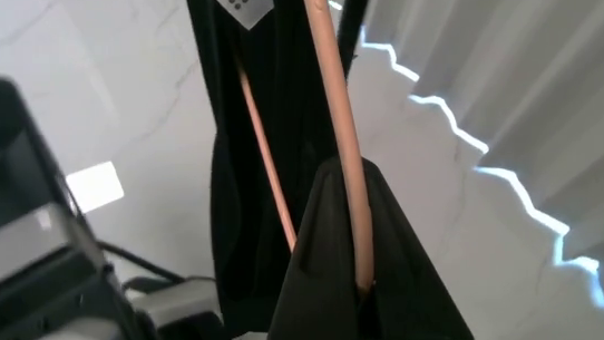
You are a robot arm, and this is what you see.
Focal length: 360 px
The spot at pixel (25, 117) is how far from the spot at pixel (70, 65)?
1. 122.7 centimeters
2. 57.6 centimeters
1. 122.7 centimeters
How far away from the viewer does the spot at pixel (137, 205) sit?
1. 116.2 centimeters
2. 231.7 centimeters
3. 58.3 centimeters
1. 116.2 centimeters
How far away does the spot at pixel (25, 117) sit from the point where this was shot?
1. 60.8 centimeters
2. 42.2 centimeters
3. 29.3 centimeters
2. 42.2 centimeters
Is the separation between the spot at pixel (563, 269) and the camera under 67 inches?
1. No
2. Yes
2. Yes
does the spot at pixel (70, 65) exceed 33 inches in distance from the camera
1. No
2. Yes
2. Yes
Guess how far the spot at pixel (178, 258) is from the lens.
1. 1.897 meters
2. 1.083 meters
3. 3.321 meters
2. 1.083 meters
